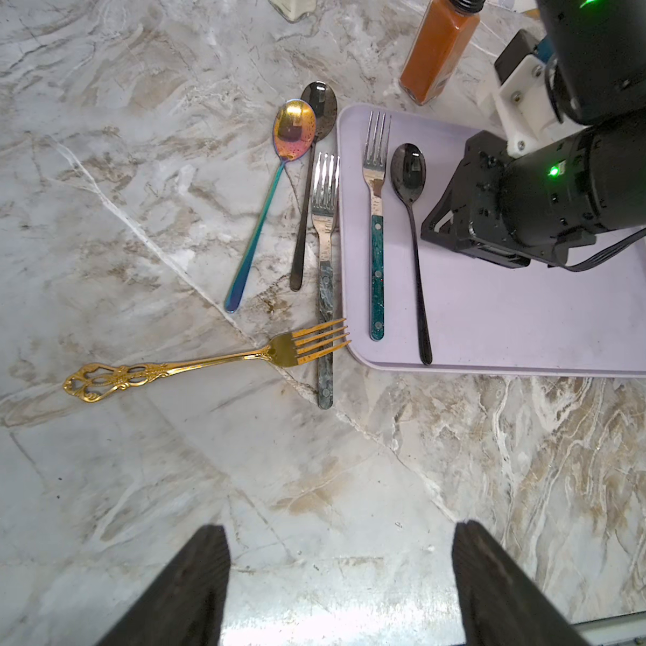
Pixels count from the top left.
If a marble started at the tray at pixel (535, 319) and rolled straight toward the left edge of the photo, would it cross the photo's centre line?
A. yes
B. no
A
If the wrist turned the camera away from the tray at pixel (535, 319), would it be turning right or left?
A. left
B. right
A
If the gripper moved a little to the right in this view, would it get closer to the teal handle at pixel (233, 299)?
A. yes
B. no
B
